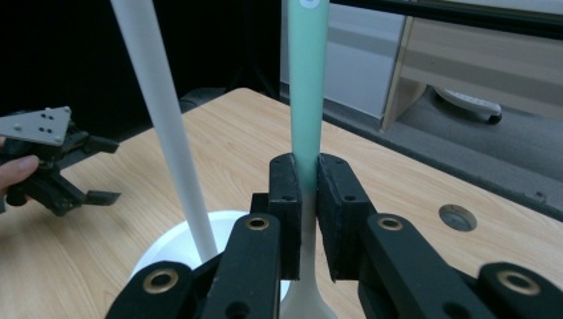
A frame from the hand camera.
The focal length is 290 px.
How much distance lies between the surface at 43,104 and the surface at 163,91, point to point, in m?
1.479 m
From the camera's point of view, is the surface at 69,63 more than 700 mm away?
Yep
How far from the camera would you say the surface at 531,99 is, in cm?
110.5 cm
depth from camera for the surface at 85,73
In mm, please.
1329 mm
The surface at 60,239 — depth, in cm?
39.1 cm
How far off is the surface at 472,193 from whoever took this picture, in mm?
443 mm
